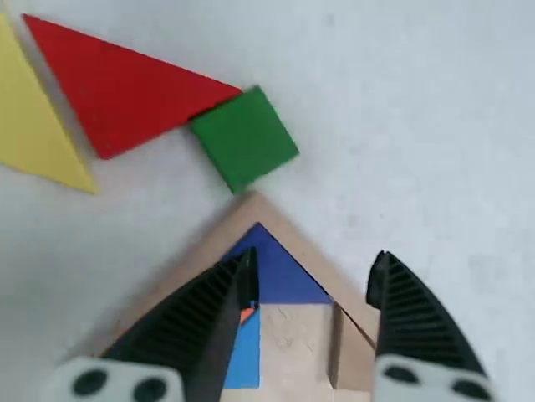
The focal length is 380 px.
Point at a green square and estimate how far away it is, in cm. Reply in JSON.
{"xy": [244, 138], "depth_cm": 16.6}
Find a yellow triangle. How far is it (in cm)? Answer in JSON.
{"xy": [33, 135], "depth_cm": 16.0}
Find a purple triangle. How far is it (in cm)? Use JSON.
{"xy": [280, 271], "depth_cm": 17.0}
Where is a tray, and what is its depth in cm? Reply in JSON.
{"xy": [294, 239], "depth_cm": 17.1}
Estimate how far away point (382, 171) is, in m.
0.183
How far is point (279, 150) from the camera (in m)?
0.167
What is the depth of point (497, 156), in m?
0.189
